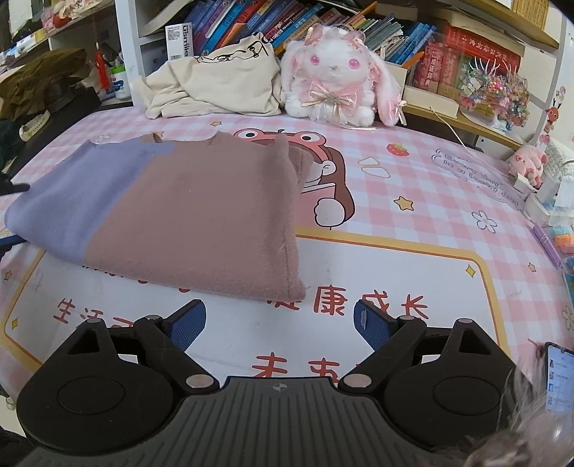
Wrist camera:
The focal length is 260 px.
estimated 3D distance, point (x=400, y=438) to point (x=455, y=278) (millimetres): 239
farther item, point (x=134, y=440) vs point (x=499, y=281): point (x=499, y=281)
point (x=134, y=440) distance from point (x=499, y=281) (millimetres): 323
point (x=159, y=67) / point (x=320, y=217) distance (millimetres): 629
point (x=291, y=136) depth (millimetres): 391
camera range to point (x=455, y=278) (millimetres): 221
camera depth of point (x=159, y=67) (millimetres): 554
